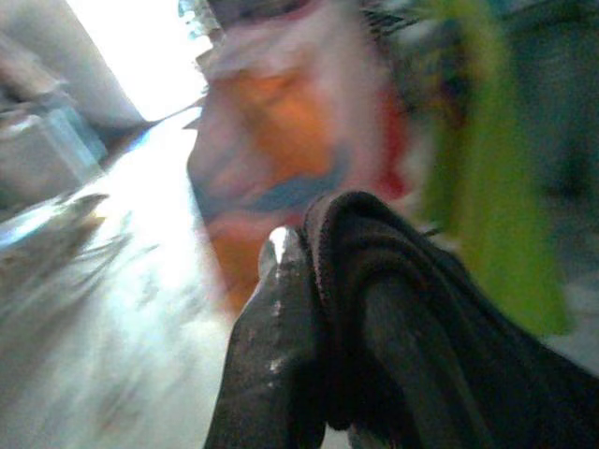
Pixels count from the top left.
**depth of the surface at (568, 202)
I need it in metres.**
approximately 0.910 m

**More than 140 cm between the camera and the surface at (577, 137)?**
no

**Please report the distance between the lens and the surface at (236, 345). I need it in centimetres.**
approximately 6.2 cm

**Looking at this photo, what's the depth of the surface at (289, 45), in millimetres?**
approximately 339 mm

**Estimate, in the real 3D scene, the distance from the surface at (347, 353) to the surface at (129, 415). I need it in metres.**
approximately 1.010 m

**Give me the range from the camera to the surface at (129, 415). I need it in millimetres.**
approximately 880 mm

